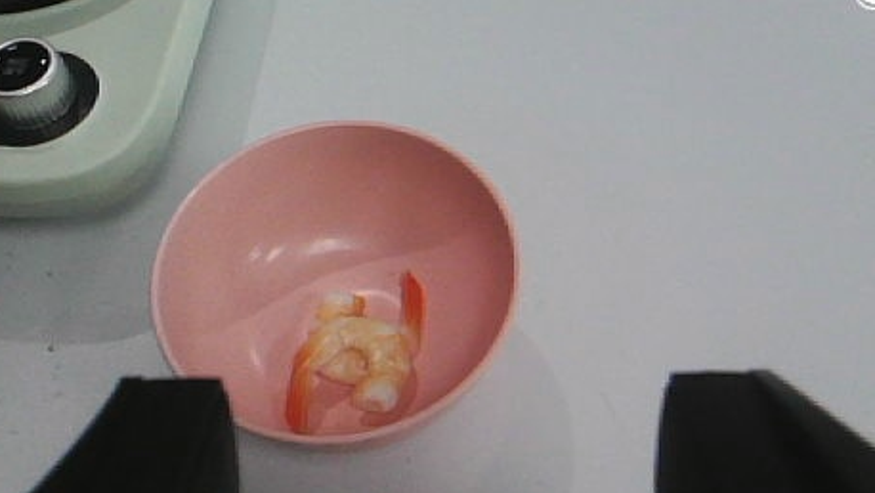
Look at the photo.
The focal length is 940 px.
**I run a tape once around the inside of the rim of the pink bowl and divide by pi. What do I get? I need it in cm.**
12.5

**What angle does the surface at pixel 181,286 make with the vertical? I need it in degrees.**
25

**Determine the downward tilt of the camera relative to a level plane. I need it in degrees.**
59

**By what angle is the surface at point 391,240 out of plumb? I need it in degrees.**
52

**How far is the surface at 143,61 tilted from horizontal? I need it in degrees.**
2

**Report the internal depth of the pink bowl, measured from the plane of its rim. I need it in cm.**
4.7

